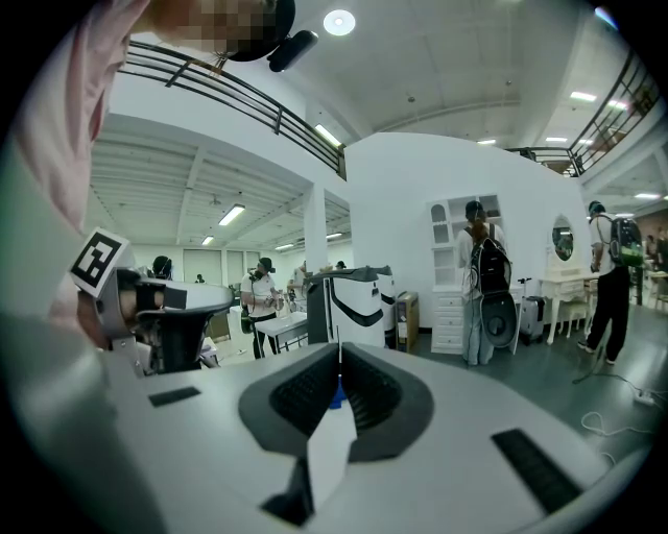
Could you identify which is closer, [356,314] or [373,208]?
[356,314]

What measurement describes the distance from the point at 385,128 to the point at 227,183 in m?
5.64

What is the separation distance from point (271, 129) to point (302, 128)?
0.74m

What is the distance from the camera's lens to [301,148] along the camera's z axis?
194.0 centimetres

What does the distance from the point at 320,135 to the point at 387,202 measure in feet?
6.22

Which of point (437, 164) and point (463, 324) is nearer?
point (463, 324)

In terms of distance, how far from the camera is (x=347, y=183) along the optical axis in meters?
2.85

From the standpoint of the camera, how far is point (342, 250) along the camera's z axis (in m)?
5.50

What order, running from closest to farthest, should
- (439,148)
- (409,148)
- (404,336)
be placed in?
(404,336) < (439,148) < (409,148)

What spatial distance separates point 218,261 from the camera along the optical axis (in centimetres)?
484.7

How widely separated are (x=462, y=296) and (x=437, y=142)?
93.49 inches

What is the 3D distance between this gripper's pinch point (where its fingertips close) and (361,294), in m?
1.19

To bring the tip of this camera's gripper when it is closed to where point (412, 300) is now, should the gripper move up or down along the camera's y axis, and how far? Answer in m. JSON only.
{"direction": "down", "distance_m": 0.379}

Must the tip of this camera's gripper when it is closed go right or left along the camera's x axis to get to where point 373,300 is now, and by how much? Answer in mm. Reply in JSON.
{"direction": "right", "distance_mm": 287}

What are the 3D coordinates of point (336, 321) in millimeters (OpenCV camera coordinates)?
(-38, 481, 1276)

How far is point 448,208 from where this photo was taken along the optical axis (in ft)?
5.65

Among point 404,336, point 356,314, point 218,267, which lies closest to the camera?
point 356,314

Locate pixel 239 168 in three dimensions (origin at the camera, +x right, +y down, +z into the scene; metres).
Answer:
(-1.433, -1.362, 1.781)

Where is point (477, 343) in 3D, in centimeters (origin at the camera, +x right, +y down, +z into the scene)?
(131.7, 76.5, 113.4)

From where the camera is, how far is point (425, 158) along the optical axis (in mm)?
2008

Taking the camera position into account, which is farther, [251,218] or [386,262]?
[251,218]

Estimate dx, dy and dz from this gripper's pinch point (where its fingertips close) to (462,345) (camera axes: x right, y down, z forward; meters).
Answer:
(1.298, 0.809, 1.201)

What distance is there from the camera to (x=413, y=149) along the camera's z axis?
2.10m

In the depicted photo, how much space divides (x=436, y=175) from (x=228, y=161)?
9.576 ft

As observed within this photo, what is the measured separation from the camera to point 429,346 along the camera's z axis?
5.464ft

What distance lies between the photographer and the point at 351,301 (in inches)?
49.15

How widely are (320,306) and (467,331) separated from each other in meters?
1.46
